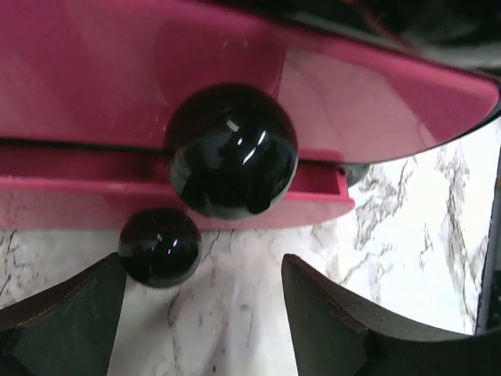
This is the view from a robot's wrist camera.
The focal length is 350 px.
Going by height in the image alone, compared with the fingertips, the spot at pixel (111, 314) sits lower.
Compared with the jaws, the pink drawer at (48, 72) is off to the left.
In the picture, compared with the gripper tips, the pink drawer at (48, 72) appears higher.
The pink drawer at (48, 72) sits 0.06 metres from the camera.
